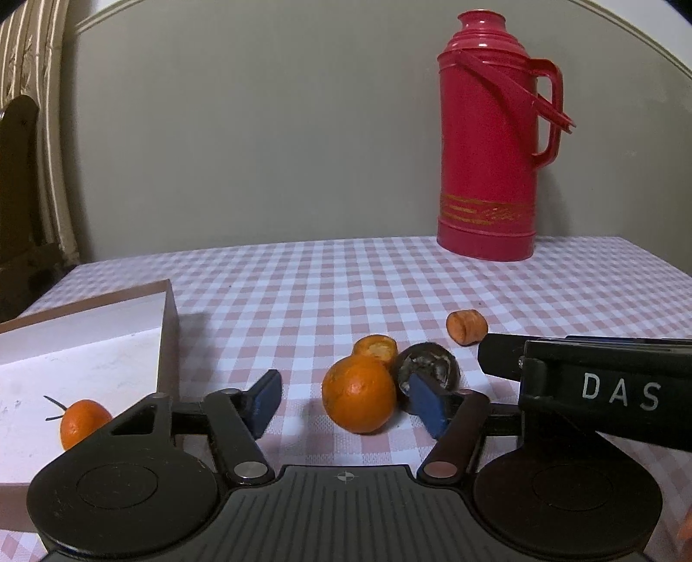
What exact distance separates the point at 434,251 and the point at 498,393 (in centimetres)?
27.1

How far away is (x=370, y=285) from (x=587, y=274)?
0.293 m

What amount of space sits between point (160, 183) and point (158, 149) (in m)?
0.062

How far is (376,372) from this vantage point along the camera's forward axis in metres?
0.155

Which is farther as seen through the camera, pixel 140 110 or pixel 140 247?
pixel 140 247

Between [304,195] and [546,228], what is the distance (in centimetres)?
43.9

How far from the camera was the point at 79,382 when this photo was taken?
0.187 metres

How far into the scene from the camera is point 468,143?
349 mm

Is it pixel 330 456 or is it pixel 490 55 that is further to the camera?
pixel 490 55

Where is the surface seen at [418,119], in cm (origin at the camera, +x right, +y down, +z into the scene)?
(11.1, -27.6, 43.9)

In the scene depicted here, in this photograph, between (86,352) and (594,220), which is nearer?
(86,352)

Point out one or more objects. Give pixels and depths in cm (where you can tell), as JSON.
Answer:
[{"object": "dark round fruit", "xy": [428, 367]}, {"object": "whole orange", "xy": [358, 398], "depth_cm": 14.7}, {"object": "tall red thermos", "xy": [488, 142], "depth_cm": 33.2}, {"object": "stem", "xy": [81, 421], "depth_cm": 11.6}, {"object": "white box", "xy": [86, 342], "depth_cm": 23.1}]

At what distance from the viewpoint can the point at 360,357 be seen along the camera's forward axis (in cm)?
16.3

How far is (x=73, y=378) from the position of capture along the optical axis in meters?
0.190

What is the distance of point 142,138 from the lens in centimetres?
43.2

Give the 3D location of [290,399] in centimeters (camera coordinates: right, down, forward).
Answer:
(-3.4, 6.2, 19.0)

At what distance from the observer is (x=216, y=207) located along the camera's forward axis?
49.2cm

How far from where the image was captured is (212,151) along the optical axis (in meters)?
0.453
